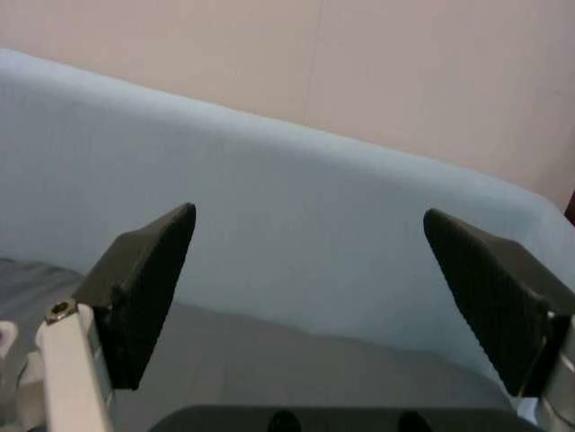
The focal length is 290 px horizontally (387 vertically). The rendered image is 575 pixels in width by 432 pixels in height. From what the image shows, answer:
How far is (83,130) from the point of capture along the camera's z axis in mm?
660

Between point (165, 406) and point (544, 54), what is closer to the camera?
point (165, 406)

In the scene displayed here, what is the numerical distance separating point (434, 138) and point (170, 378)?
2.484 ft

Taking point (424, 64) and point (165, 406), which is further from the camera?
point (424, 64)

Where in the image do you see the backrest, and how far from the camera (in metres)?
(296, 226), 0.706 metres

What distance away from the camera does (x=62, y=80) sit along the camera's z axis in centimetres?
65.0

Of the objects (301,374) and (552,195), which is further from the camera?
(552,195)

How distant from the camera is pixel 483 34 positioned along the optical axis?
0.705 meters

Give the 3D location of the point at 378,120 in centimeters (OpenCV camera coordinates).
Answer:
(25.0, -19.5, 76.7)

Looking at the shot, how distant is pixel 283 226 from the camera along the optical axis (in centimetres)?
70.5

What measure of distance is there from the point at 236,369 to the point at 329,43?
60.1 centimetres

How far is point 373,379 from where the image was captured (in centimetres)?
63.6

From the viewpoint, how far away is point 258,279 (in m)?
0.730

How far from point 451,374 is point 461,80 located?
0.553m

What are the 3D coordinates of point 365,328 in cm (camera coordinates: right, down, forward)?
(21.2, 21.3, 76.0)

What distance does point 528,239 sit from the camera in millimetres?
689

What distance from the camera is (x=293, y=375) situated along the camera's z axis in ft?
1.948

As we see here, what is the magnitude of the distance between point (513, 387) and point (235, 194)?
25.03 inches
